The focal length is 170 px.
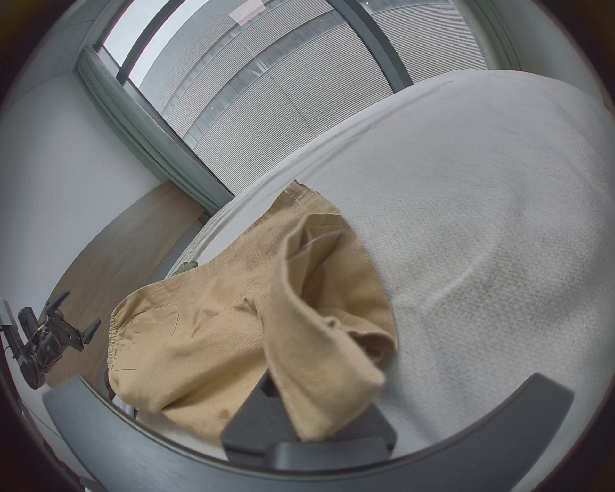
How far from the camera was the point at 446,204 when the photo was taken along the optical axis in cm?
7.6

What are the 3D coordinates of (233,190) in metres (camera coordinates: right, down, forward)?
(-0.550, -0.422, 1.151)

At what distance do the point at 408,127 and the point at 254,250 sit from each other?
0.26 m

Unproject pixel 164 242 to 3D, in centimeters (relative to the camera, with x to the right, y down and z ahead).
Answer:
(-88.5, -2.8, 83.3)

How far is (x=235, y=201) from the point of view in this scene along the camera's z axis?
854 mm

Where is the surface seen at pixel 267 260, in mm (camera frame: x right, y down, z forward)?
(-34, 12, 143)

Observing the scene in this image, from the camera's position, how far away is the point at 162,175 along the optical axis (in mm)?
952

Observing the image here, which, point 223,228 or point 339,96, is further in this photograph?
point 339,96

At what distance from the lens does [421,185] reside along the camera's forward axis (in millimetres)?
99

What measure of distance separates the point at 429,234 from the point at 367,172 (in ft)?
0.36

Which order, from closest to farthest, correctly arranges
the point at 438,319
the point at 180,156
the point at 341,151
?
the point at 438,319 < the point at 341,151 < the point at 180,156

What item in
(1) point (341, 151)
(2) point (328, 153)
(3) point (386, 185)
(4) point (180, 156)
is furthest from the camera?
(4) point (180, 156)

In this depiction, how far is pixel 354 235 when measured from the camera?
0.10m

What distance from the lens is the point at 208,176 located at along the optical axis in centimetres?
101.9

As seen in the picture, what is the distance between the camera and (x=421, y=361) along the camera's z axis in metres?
0.04

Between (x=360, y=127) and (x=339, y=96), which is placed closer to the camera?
(x=360, y=127)

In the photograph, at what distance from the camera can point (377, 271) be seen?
3.23 inches

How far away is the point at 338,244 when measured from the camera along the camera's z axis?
0.10 m

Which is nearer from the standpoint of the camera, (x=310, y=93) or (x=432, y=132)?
(x=432, y=132)

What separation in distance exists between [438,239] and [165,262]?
3.966ft

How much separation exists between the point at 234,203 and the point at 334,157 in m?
0.68

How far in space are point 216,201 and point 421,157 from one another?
1.32m

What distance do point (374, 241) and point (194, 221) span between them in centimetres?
132.9
